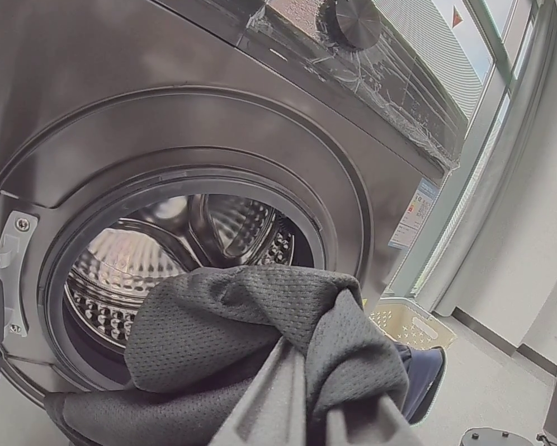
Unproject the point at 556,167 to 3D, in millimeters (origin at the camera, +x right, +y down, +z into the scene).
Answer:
(2136, -357, 1616)

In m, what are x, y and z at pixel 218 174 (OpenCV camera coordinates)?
(-0.052, -0.041, 0.246)

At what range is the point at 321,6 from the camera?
0.20 metres

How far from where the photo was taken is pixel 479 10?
125.6 centimetres

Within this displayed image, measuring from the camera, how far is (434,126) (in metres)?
0.33

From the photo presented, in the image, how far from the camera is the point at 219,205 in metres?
0.59

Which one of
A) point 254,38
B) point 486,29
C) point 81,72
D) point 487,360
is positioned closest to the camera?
point 81,72

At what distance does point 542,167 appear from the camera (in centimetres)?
169.6

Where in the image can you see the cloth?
(229, 333)

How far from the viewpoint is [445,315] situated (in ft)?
6.92

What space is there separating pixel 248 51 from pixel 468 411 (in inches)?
61.68

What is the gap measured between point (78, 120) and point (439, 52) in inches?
69.70

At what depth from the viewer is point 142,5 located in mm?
154

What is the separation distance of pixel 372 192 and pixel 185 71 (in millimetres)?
245

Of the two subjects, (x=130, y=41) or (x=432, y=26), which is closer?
(x=130, y=41)

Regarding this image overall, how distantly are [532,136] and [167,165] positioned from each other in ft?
8.85

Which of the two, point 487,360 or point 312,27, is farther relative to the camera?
point 487,360

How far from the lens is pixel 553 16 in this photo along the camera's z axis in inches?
54.81
